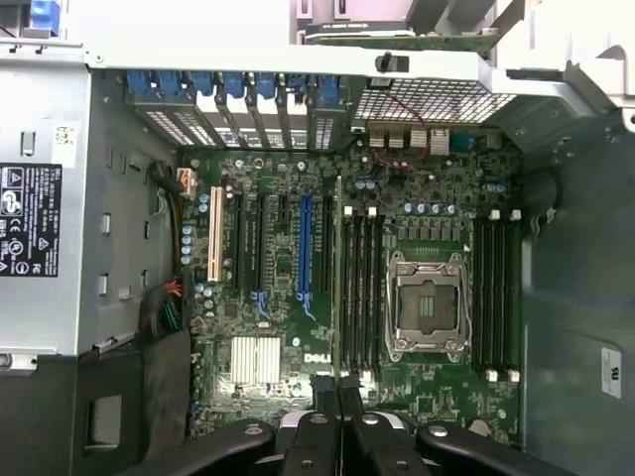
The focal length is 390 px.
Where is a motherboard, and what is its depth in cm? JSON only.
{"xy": [364, 260], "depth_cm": 36.7}
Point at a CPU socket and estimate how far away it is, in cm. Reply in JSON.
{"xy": [427, 307], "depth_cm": 37.0}
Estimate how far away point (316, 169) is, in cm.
37.5
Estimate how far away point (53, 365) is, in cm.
21.7
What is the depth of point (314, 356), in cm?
36.7
